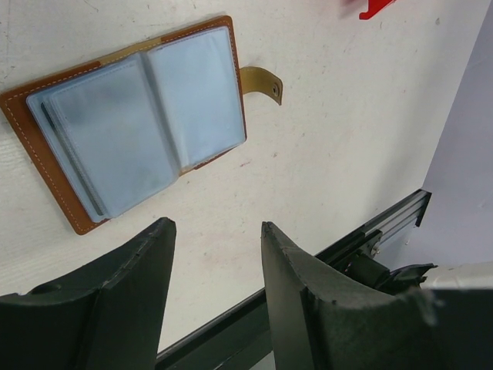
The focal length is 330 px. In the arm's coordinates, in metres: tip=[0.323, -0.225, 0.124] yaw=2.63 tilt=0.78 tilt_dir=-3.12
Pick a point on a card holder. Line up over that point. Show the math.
Card holder: at (125, 123)
Spot straight below the gripper: (119, 154)
Gap right in the image ≈ 0.008 m
Gap up in the image ≈ 0.019 m
Image right, in the arm's axes = (cos(yaw), sin(yaw)) = (cos(2.63), sin(2.63)) = (-0.872, 0.490)
Image up, in the arm's axes = (-sin(yaw), cos(yaw)) = (-0.490, -0.872)
Move = gap right × image right + gap up × image up = 0.008 × (-0.872, 0.490) + 0.019 × (-0.490, -0.872) = (-0.016, -0.013) m
Goal = tip + move = (0.323, -0.225) + (-0.016, -0.013) = (0.307, -0.238) m
Length of the move = √((-0.016)² + (-0.013)²) = 0.021 m
Lined up before the move (within 0.02 m)? 0.021 ≥ 0.02, so no
